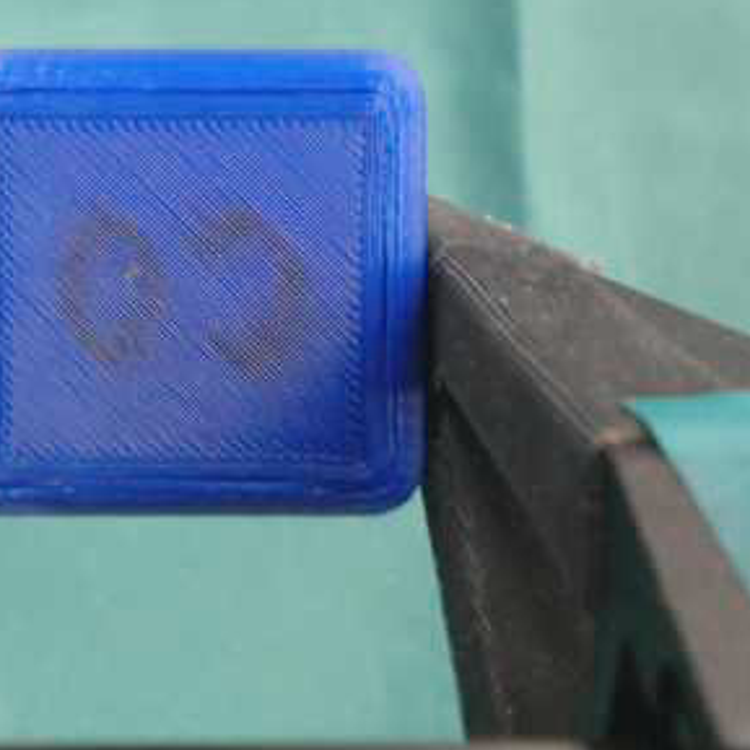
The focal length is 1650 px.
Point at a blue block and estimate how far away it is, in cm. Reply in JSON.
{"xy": [188, 232], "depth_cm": 13.9}
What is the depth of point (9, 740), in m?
0.362
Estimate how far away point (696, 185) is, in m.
0.367
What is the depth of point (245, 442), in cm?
13.8
